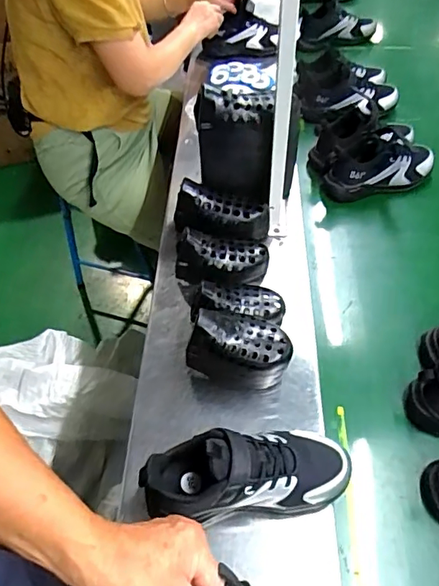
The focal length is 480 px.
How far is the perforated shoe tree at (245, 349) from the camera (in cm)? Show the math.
Edges: (188, 339), (288, 364)
Actual size across the line of sight ≈ 12.9 cm
Apparent size = sqrt((288 - 188)^2 + (364 - 339)^2) = 103 px
Distance from the camera = focal length * actual size / apparent size = 480 * 12.9 / 103 = 60.1 cm
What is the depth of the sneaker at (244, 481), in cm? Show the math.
Edges: (138, 475), (350, 475)
Actual size across the line of sight ≈ 22.5 cm
Apparent size = 350 - 138 = 212 px
Distance from the camera = focal length * actual size / apparent size = 480 * 22.5 / 212 = 50.9 cm
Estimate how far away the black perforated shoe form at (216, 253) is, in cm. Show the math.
Edges: (175, 250), (267, 267)
Actual size across the line of sight ≈ 14.0 cm
Apparent size = sqrt((267 - 175)^2 + (267 - 250)^2) = 94 px
Distance from the camera = focal length * actual size / apparent size = 480 * 14.0 / 94 = 71.5 cm
